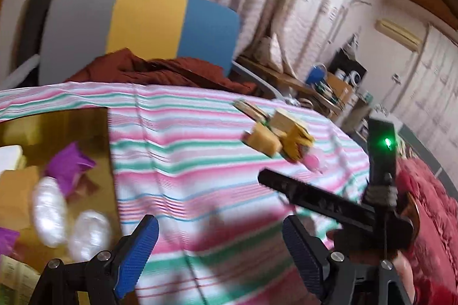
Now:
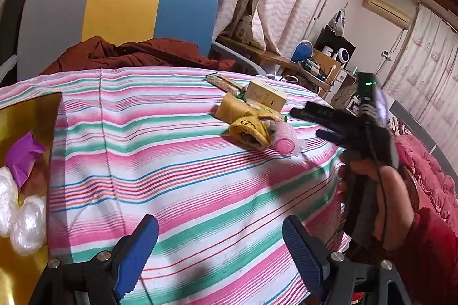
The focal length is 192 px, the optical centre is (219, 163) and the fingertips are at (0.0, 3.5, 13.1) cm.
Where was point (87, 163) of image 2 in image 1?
[137, 181]
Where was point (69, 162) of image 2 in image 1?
[118, 177]
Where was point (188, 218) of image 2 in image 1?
[229, 235]
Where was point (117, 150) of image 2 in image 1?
[164, 170]
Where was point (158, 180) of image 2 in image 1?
[206, 201]
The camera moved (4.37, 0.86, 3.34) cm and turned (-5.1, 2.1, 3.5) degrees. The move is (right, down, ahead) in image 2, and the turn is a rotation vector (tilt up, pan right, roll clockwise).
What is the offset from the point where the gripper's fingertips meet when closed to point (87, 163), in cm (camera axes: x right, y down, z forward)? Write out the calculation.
In image 1: (137, 181)
Lens distortion: too large to triangulate
Depth ≈ 18.0 cm
Right of the camera ≈ -15.0 cm
Down from the camera ≈ -0.1 cm
From the fingertips = (right, down, depth) - fingertips = (-15.0, -0.1, 18.0) - (0.0, 3.5, 13.1) = (-15.0, -3.6, 4.9) cm
Between the fingers? no
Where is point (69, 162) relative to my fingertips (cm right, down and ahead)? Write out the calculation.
In image 1: (118, 177)
Lens distortion: too large to triangulate
Depth ≈ 17.3 cm
Right of the camera ≈ -17.5 cm
Down from the camera ≈ -0.2 cm
From the fingertips = (right, down, depth) - fingertips = (-17.5, -0.2, 17.3) - (0.0, 3.5, 13.1) = (-17.5, -3.7, 4.2) cm
Between the fingers? no
